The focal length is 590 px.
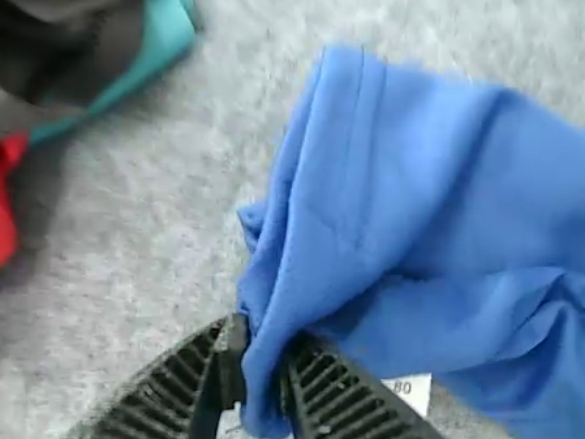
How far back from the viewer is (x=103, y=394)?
193mm

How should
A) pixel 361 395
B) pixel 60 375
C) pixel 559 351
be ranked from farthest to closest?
1. pixel 60 375
2. pixel 559 351
3. pixel 361 395

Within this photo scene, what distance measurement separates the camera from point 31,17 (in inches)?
6.25

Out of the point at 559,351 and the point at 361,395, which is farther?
the point at 559,351

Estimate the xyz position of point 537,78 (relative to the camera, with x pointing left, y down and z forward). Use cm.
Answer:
(-8.3, -4.8, 20.4)

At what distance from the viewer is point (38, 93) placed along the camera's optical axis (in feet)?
0.56

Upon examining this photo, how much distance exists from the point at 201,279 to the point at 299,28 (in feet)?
0.30

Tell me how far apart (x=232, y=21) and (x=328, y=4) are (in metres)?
0.03

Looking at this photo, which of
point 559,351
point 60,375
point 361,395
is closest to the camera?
point 361,395

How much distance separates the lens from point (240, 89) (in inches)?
7.89

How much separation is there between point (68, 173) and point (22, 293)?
4.2cm

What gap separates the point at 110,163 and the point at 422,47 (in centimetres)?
11.2

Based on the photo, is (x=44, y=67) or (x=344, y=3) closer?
(x=44, y=67)

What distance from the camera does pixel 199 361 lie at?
11.3 centimetres

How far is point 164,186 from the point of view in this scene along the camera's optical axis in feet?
0.65

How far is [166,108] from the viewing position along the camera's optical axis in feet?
0.66

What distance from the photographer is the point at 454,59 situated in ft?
0.67

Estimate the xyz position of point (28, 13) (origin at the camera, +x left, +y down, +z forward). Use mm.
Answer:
(69, -54, 157)

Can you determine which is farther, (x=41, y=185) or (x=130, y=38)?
(x=41, y=185)

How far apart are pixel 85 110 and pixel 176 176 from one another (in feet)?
0.12

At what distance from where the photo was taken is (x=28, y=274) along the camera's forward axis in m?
0.20

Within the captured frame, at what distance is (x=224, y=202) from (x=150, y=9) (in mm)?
64

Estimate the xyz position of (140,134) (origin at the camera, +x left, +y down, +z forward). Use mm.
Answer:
(51, -28, 199)
